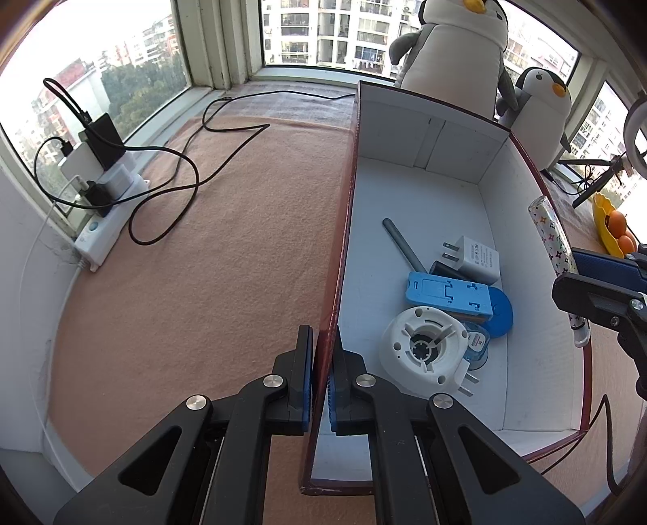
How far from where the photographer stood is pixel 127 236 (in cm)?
22.4

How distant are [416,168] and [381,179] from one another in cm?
6.0

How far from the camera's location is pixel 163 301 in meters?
0.195

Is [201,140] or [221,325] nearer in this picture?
[221,325]

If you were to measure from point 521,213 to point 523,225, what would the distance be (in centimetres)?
1.4

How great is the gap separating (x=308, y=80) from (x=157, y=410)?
0.564m

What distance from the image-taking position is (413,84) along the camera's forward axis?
0.272 m

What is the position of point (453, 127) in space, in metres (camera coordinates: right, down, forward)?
(0.151, -0.159, 0.217)

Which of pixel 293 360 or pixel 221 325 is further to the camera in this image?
pixel 221 325

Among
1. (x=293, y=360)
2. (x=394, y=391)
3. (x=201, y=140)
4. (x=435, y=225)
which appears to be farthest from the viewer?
(x=201, y=140)

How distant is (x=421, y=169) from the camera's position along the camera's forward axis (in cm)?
28.3

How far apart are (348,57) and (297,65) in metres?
0.110

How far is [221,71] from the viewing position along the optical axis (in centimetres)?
35.1

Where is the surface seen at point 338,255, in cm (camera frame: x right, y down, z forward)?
(0.9, -0.6, 11.1)

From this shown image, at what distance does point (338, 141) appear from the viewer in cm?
30.1

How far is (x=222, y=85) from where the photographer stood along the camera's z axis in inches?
14.99

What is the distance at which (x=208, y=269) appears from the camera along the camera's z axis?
0.211 meters
